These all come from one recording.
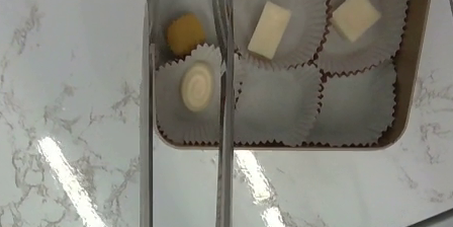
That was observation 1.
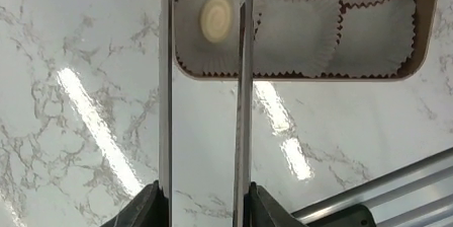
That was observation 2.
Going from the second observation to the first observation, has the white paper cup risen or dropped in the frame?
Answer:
dropped
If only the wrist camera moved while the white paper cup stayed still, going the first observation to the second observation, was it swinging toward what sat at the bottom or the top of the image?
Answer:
the bottom
